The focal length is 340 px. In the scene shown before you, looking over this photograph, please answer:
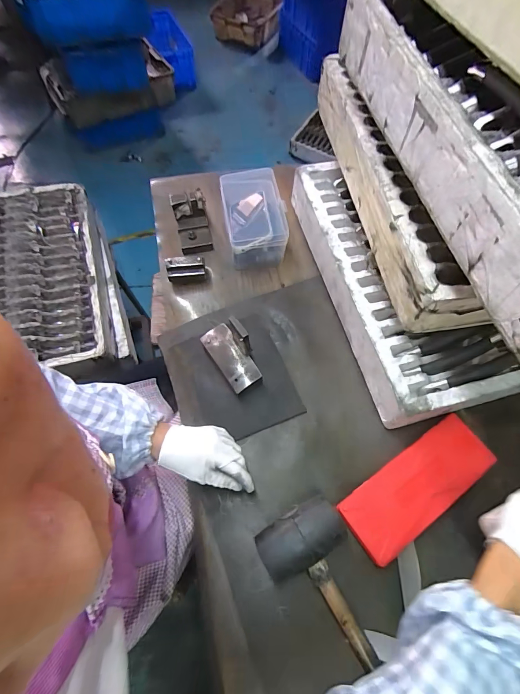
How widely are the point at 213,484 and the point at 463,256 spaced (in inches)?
15.87

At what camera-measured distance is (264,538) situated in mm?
434

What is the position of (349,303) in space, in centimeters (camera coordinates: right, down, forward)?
(15.5, -7.3, 58.7)

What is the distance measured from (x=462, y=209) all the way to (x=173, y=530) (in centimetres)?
56.0

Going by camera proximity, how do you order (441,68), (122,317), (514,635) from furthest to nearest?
(122,317), (441,68), (514,635)

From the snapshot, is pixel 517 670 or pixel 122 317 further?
pixel 122 317

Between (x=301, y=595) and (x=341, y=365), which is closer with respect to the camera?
(x=301, y=595)

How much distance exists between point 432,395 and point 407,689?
0.346m

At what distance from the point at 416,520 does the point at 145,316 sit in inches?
57.48

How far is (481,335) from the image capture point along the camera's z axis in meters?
0.539

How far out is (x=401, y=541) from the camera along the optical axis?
44.7cm

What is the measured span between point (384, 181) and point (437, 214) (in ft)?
0.496

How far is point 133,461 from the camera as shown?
1.428 ft

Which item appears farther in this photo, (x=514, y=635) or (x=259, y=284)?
(x=259, y=284)

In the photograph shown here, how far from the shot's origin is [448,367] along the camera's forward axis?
54.0 centimetres

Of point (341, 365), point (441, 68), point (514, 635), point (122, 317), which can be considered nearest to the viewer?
point (514, 635)

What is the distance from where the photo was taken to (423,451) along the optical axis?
513 mm

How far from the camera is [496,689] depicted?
0.246 metres

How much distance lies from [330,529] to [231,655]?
8.29 inches

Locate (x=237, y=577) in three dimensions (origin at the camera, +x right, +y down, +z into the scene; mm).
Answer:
(-32, 332, 467)

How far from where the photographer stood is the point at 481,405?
580mm

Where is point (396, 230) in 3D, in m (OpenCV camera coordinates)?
(0.185, -0.156, 0.464)

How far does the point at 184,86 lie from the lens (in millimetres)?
2261
